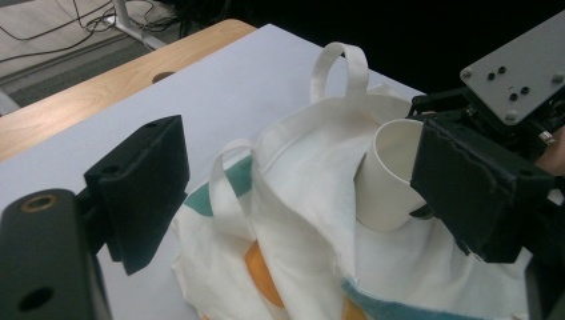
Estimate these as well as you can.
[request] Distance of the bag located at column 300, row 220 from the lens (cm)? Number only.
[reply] 23.0
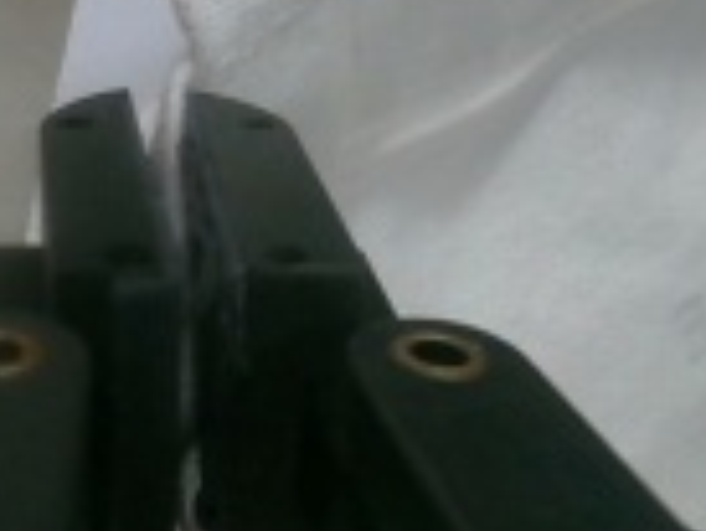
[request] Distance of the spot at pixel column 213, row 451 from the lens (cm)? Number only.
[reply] 8.9
